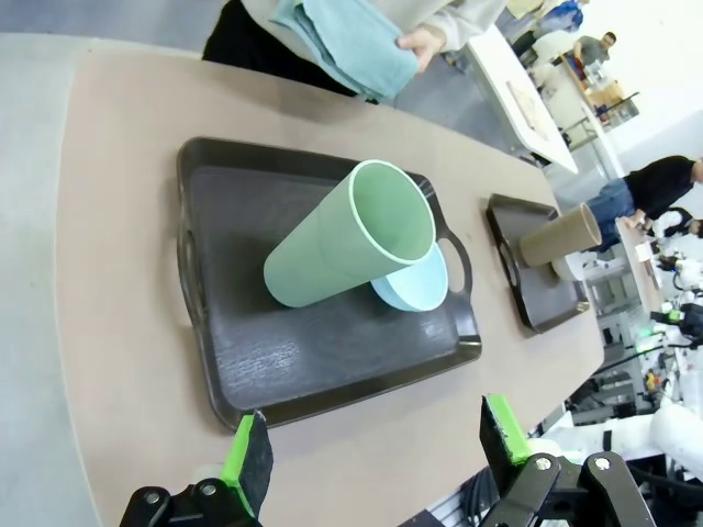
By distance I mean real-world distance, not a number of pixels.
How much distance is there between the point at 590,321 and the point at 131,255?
108.6cm

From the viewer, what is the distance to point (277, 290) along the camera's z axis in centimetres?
37.1

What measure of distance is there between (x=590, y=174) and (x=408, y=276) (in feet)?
13.28

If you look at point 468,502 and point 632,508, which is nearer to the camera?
point 632,508

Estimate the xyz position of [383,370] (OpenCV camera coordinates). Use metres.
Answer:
(0.029, 0.098, 0.445)

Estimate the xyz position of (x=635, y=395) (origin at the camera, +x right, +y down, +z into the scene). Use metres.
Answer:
(1.674, 0.672, 1.925)

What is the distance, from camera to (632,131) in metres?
3.54

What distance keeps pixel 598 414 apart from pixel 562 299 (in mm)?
1869

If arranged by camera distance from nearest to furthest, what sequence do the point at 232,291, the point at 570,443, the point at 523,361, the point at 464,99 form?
1. the point at 232,291
2. the point at 523,361
3. the point at 570,443
4. the point at 464,99

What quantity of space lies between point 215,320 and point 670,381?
300.0cm

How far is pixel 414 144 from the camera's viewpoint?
0.64m

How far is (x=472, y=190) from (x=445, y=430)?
1.495 feet

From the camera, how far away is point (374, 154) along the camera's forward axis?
0.56 m

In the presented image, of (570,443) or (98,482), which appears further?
(570,443)

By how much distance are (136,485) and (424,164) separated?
1.979 ft

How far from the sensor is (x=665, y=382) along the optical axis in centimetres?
204.8

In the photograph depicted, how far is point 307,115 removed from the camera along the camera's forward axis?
49.6 cm

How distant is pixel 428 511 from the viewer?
0.63m

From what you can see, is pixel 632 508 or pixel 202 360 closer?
pixel 632 508

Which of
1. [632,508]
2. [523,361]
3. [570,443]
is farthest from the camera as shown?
[570,443]

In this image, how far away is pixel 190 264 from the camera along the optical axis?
333 millimetres

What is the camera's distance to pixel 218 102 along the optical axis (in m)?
0.41

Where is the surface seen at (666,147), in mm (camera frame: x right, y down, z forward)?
(3408, -1516, 3268)
